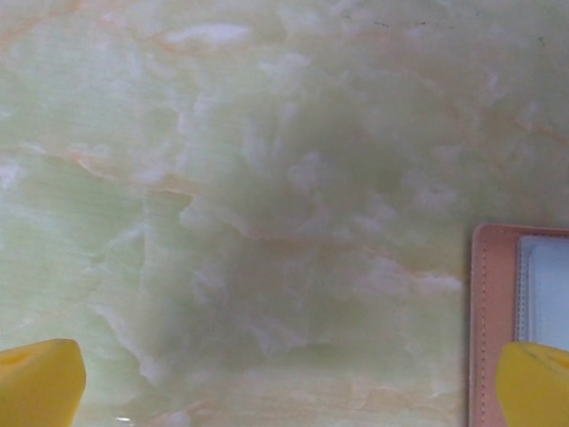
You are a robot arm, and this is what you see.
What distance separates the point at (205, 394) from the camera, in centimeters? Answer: 14.0 cm
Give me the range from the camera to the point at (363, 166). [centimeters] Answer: 15.4 cm
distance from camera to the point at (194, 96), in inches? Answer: 5.9 in
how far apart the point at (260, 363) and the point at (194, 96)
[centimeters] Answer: 9.7 cm
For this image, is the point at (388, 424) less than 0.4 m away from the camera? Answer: yes
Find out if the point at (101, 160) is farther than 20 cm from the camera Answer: no
